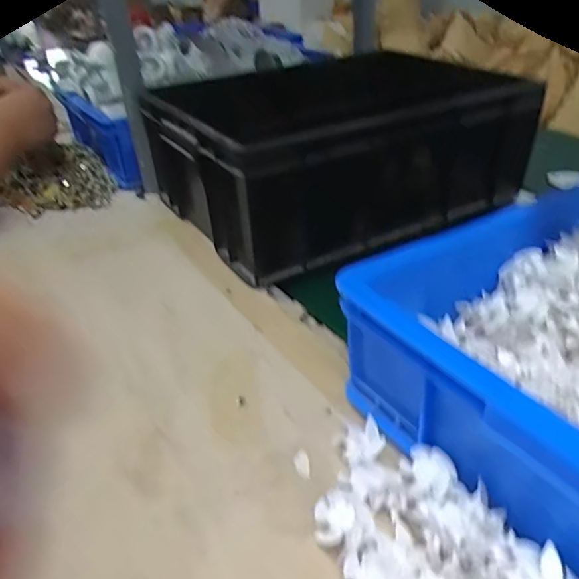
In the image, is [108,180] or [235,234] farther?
[108,180]

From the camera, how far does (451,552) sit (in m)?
0.32

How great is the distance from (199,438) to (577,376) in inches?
11.82

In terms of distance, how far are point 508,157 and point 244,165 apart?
41.8 cm

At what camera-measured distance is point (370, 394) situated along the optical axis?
1.423 ft

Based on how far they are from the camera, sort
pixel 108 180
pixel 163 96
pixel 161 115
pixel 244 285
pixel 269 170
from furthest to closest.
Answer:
pixel 108 180 > pixel 163 96 > pixel 161 115 > pixel 244 285 > pixel 269 170

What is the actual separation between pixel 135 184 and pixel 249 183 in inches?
16.48

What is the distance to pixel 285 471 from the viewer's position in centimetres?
40.2

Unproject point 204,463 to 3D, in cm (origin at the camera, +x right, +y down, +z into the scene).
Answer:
(-6.6, 13.4, 40.5)

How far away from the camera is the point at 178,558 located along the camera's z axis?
0.35m

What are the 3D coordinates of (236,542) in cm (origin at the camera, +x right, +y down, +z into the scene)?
(-3.6, 17.2, 35.8)

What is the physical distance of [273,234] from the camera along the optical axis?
590mm

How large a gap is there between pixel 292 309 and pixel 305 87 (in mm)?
604

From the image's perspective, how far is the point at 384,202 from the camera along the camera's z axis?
65.3 centimetres

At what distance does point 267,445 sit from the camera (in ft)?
1.38

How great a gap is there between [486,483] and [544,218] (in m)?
0.28

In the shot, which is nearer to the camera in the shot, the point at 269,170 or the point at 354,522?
the point at 354,522

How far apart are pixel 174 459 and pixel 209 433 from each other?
0.03 m

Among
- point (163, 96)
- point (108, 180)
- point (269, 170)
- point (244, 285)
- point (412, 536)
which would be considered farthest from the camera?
point (108, 180)

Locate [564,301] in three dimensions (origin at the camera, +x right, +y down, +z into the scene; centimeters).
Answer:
(22.9, 1.0, 43.9)

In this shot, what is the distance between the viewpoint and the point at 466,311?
1.477 feet

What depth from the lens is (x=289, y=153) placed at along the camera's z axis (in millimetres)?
538

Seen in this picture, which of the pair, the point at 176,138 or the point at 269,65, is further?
the point at 269,65
